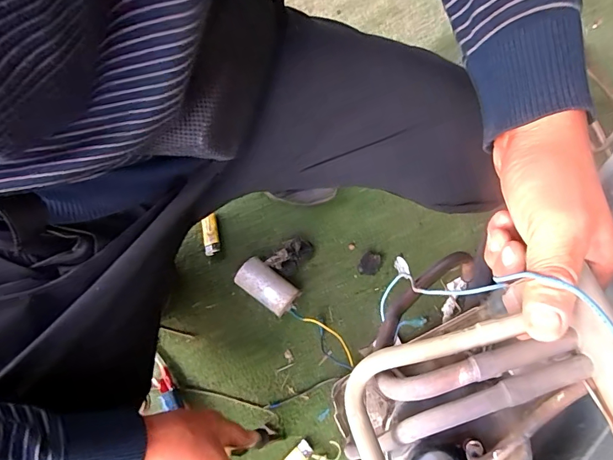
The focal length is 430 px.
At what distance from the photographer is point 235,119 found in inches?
16.40

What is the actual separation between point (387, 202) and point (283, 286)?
8.80 inches

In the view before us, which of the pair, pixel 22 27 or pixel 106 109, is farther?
pixel 106 109

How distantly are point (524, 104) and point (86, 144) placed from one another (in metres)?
0.305

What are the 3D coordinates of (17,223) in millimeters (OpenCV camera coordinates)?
(-220, -2, 372)

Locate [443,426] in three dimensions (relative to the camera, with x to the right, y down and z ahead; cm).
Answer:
(7.3, 10.4, 21.0)

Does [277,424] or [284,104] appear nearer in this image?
[284,104]

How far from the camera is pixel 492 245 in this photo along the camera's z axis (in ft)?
0.914

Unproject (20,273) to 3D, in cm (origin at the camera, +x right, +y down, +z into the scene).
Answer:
(-24.1, 4.0, 40.7)

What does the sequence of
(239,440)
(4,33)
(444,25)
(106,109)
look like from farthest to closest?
1. (444,25)
2. (239,440)
3. (106,109)
4. (4,33)

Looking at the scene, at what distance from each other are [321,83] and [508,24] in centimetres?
25.0

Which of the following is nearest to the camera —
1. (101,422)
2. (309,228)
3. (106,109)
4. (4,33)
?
(4,33)

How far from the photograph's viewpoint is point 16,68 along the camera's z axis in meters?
0.251

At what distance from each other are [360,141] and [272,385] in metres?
0.389

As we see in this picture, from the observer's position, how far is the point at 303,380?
639mm

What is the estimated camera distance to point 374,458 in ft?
0.712

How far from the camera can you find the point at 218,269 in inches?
28.17

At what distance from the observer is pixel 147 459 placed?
0.367 m

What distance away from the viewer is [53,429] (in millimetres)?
339

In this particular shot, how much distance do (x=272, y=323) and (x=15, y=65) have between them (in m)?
0.490

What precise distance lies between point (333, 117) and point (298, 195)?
275 millimetres

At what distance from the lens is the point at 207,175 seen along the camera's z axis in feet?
1.461

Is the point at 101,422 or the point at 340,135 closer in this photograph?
the point at 101,422
